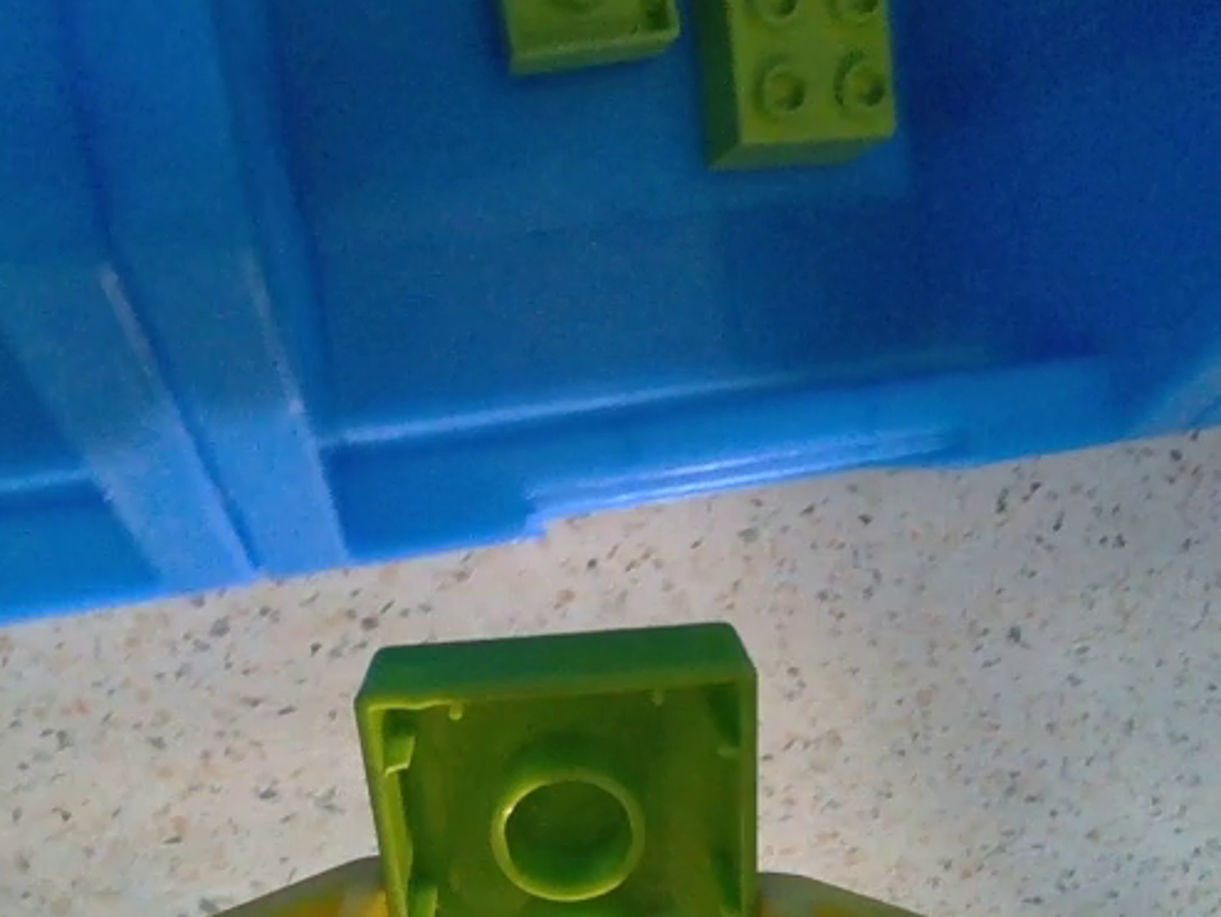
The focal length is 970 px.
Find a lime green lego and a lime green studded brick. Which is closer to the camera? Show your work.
Lime green lego: at (562, 779), depth ≈ 8.1 cm
Lime green studded brick: at (569, 23), depth ≈ 17.6 cm
Comparison: 8.1 < 17.6
Closer: lime green lego
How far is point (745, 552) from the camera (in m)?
0.210
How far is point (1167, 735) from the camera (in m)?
0.238
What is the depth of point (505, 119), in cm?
18.4
